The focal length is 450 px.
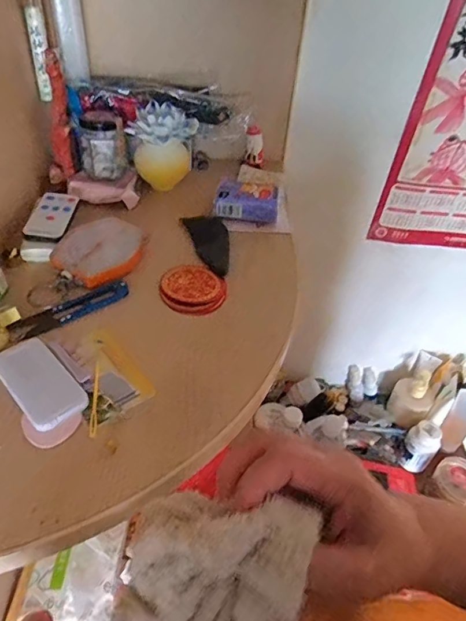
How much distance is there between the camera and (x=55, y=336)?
372 mm

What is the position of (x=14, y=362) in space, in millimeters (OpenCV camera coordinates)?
(-166, 40, 343)

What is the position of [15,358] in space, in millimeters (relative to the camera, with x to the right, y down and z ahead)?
(-167, 37, 347)

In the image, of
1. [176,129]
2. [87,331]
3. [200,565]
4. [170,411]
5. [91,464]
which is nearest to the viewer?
[200,565]

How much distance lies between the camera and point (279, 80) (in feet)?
2.244

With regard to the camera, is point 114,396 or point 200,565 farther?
point 114,396

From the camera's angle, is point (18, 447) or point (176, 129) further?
point (176, 129)

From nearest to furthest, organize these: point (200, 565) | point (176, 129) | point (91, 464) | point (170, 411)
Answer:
point (200, 565) → point (91, 464) → point (170, 411) → point (176, 129)

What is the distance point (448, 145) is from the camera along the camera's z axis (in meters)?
0.627

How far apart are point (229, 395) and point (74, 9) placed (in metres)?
0.476

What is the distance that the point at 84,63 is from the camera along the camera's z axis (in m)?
0.549

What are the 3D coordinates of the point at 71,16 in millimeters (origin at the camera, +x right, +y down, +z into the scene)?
(-184, -336, 515)

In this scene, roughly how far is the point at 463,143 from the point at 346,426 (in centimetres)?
55.1

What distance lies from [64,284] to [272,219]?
0.797 feet

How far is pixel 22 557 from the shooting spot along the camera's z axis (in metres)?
0.262

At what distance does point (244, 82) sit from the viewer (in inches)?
28.74

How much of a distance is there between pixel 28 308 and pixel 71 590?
1.212ft

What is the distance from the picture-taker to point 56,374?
1.110ft

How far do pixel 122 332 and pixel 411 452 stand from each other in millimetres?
704

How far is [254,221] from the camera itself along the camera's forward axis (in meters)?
0.524

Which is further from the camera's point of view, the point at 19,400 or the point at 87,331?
the point at 87,331

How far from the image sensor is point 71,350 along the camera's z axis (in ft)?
1.199

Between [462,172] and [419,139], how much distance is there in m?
0.082
